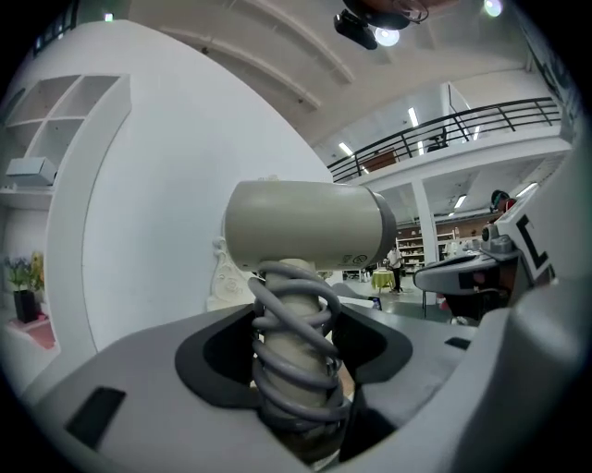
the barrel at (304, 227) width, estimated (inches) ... 2.5
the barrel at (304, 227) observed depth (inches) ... 3.8
